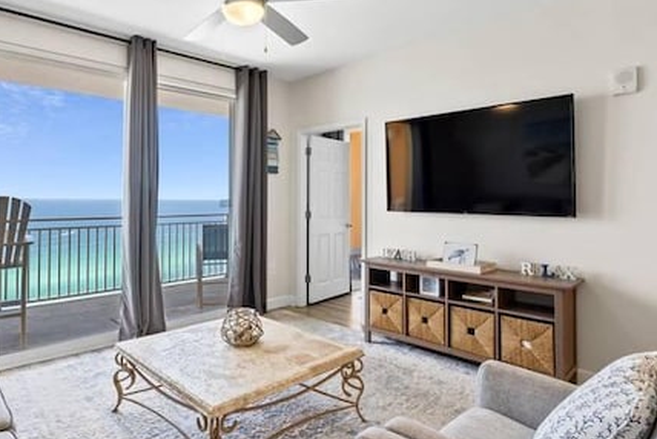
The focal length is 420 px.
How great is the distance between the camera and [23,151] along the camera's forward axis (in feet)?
13.7

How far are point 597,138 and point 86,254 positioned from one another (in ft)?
15.9

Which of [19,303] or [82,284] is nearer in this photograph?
[19,303]

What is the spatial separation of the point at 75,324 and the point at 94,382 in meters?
1.39

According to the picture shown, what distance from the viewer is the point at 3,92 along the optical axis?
3278 mm

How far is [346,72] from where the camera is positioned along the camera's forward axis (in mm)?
4400

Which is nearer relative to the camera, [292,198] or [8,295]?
[8,295]

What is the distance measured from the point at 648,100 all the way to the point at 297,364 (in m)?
2.72

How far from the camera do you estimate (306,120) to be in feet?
15.8

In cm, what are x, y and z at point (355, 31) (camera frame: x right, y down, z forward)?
(20, -158, 349)

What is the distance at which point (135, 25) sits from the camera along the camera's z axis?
10.1ft

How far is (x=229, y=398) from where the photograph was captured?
1.73 meters

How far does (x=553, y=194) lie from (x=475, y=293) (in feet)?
2.95

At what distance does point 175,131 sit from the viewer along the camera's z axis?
478 cm

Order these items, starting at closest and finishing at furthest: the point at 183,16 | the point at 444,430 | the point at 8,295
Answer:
the point at 444,430 < the point at 183,16 < the point at 8,295

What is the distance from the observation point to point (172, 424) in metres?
2.02

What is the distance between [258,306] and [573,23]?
358 cm

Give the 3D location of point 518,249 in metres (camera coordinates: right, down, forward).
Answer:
(1.39, 0.21, 3.46)

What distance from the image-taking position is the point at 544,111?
317 centimetres

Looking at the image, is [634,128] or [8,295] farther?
[8,295]

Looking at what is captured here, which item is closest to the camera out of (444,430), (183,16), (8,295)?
(444,430)

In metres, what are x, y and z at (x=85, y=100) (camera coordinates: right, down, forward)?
(-3.10, -1.51, 4.82)

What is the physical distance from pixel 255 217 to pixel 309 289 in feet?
3.77
